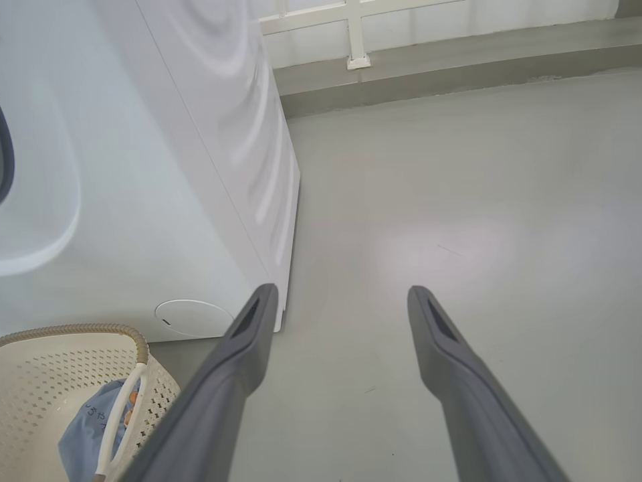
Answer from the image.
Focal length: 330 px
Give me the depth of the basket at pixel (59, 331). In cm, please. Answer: It's 39.6 cm away.
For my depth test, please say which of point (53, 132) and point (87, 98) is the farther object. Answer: It's point (53, 132).
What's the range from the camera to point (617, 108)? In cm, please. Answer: Maybe 66.7 cm.
